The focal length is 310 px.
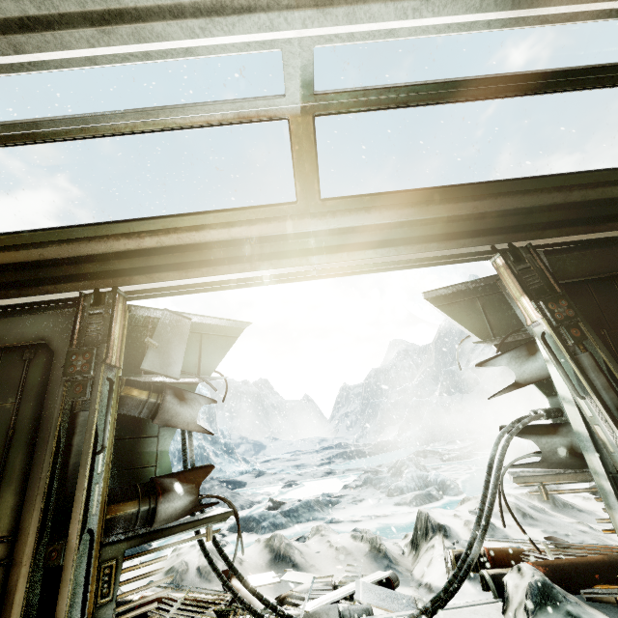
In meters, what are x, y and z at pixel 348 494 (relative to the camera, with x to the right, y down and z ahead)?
(1.60, 7.59, 12.61)

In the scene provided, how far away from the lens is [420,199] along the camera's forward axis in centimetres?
255

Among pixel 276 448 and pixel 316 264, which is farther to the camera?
pixel 276 448

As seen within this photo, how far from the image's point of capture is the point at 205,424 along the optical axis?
45125 mm

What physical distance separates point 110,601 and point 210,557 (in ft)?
2.35

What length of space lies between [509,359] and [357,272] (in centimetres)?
170

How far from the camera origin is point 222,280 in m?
2.69

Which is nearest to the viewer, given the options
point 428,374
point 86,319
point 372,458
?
point 86,319

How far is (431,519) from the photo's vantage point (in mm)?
4793

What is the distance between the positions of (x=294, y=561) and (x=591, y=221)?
561 cm

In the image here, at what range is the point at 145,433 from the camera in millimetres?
2703

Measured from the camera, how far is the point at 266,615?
2.66 m

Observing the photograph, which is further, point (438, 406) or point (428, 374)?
point (428, 374)

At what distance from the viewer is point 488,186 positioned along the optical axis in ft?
8.38

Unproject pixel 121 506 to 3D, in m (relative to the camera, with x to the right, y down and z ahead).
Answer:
(-1.38, 1.45, 2.28)

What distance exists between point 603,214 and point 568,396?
164 centimetres

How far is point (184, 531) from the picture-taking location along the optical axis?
2.51 metres

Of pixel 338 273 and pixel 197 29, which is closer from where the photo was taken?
pixel 197 29

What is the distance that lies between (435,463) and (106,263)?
23.2m

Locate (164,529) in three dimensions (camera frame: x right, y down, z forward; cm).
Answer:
(-111, 170, 238)

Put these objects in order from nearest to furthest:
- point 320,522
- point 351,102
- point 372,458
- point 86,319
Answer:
point 351,102, point 86,319, point 320,522, point 372,458

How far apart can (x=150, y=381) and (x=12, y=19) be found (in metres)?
2.54

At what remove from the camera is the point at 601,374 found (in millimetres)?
2176
